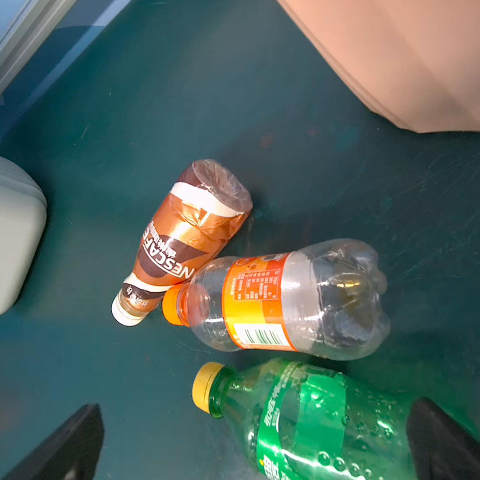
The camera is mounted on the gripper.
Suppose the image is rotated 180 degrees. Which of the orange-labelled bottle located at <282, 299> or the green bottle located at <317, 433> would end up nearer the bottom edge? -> The orange-labelled bottle
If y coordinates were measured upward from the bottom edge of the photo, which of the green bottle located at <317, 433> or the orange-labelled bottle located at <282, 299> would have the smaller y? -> The green bottle
